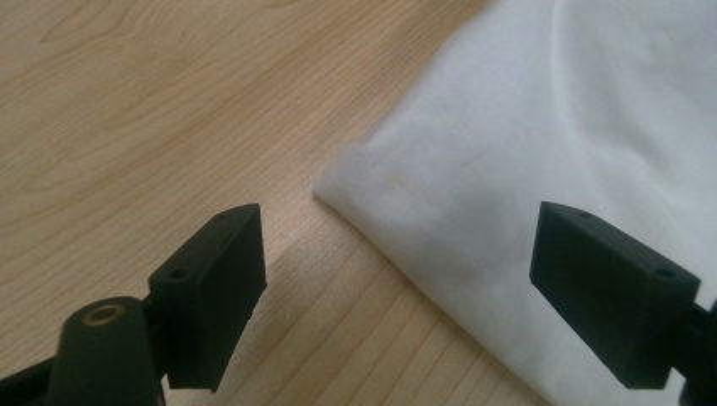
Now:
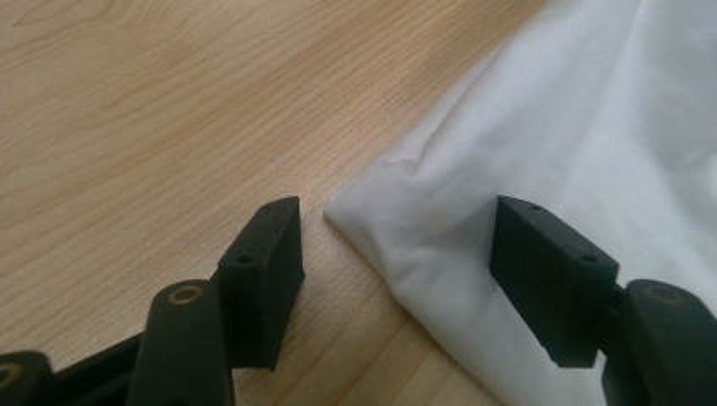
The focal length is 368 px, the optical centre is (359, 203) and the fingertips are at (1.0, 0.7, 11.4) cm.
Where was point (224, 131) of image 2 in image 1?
[225, 125]
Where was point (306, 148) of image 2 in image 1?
[295, 137]
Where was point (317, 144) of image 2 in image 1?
[303, 134]
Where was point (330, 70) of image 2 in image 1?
[311, 70]
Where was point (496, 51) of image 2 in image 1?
[442, 48]
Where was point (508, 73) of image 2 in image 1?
[452, 66]
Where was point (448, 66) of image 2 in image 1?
[411, 62]
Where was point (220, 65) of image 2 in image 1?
[219, 69]
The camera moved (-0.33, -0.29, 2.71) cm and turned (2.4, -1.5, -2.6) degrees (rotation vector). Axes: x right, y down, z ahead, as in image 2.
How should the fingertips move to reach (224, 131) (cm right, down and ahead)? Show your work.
In image 1: (225, 125)
Lens distortion: small
Without the rotation = (225, 125) rotated by (-2.4, 1.5, 2.6) degrees = (240, 136)
Disparity in x = 240 - 224 = 16 px
Pixels from centre = 240 - 359 = -119 px
Depth = (focal length * move right - pixels from centre * move ahead) / disparity = (368 * (-0.33) - (-119) * 2.71) / 16 = (-121.44 - (-322.49)) / 16 = 201.05 / 16 = 12.6 cm
Right of the camera = (x - centre x) * depth / focal length = (224 - 359) * 12.6 / 368 = -4.6 cm
Down from the camera = (y - centre y) * depth / focal length = (131 - 203) * 12.6 / 368 = -2.5 cm
Offset = (right, down, depth) - fingertips = (-4.6, -2.5, 12.6) - (1.0, 0.7, 11.4) = (-5.6, -3.2, 1.2) cm
Would closing now pinch that exact spot? no
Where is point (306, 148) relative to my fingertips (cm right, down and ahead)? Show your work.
In image 1: (295, 137)
Lens distortion: small
Without the rotation = (295, 137) rotated by (-2.4, 1.5, 2.6) degrees = (308, 150)
Disparity in x = 308 - 306 = 2 px, too small to triangulate
Depth by eye ≈ 12.0 cm
Right of the camera = (x - centre x) * depth / focal length = (306 - 359) * 12.0 / 368 = -1.7 cm
Down from the camera = (y - centre y) * depth / focal length = (148 - 203) * 12.0 / 368 = -1.8 cm
Offset = (right, down, depth) - fingertips = (-1.7, -1.8, 12.0) - (1.0, 0.7, 11.4) = (-2.7, -2.5, 0.6) cm
Would closing now pinch that exact spot? no
